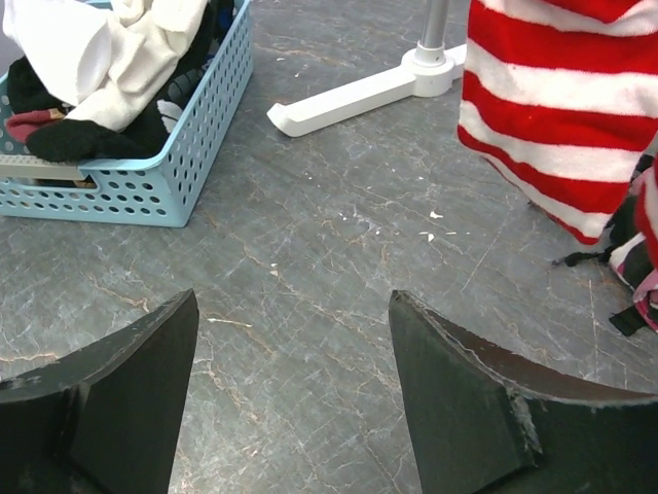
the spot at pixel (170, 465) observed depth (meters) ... 0.113
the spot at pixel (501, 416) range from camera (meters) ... 0.070
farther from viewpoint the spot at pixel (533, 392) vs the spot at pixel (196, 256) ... spot at pixel (196, 256)
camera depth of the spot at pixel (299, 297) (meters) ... 0.333
